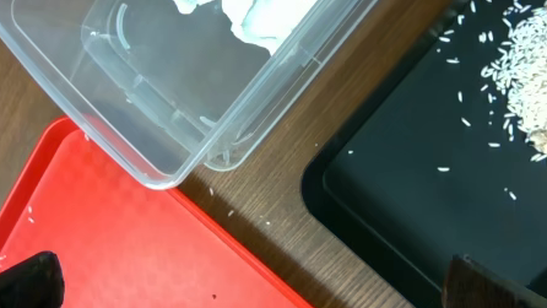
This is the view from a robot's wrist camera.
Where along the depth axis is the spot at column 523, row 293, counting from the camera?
7.6cm from the camera.
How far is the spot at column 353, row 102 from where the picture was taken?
Roughly 29.0cm.
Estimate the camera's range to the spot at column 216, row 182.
Approximately 32.6cm.
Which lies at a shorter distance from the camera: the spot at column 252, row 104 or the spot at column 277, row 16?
The spot at column 252, row 104 is the nearer one.
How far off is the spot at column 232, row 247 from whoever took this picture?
Roughly 32.3cm.
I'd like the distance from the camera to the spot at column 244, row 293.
I'd estimate 32.9cm.
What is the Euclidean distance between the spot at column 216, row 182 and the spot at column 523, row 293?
It comes to 26.7cm.
